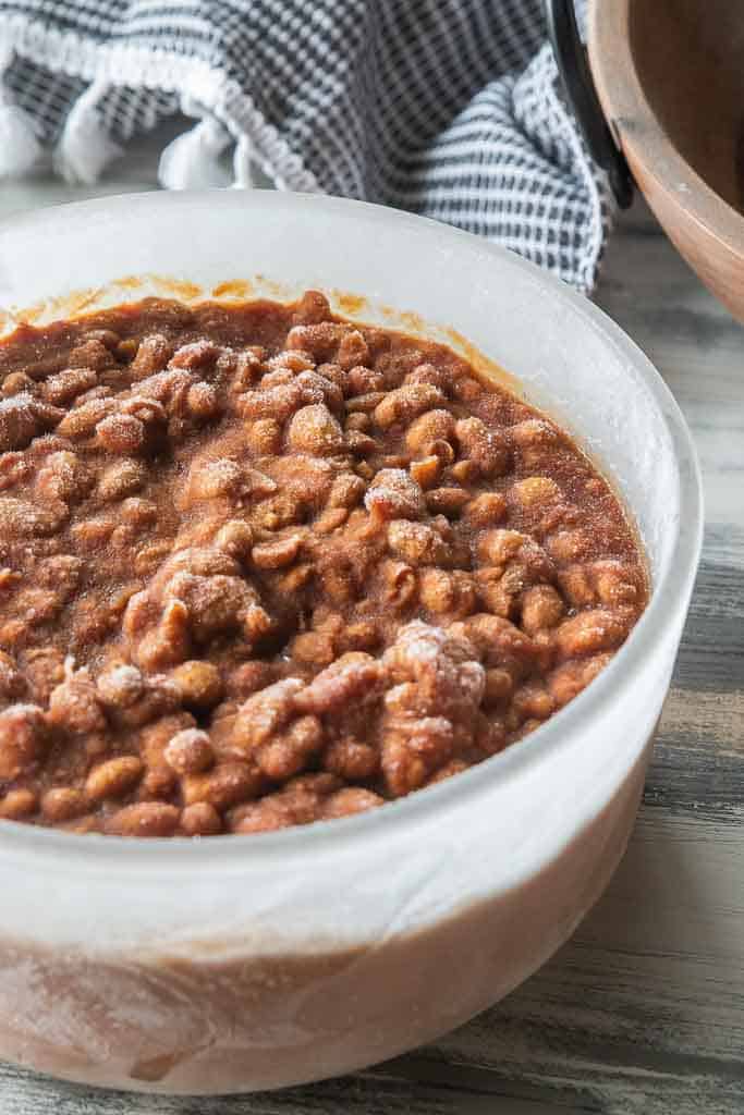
Estimate the extra distance from the camera to the towel tassel seen at <85, 138> compared with the point at <61, 583>.
[A] 8.3 in
[B] 13.2 in
[A] 8.3 in
how far past the point at <47, 637> is the point at <494, 148>, depth-wise
[A] 65.8 in
[B] 7.7 in
[C] 15.8 in
[D] 32.2 in
[B] 7.7 in
Could you estimate how far the point at <142, 143> is from the camera?
[A] 49.6 in
[B] 83.5 in
[C] 29.5 in
[D] 140.5 in
[C] 29.5 in
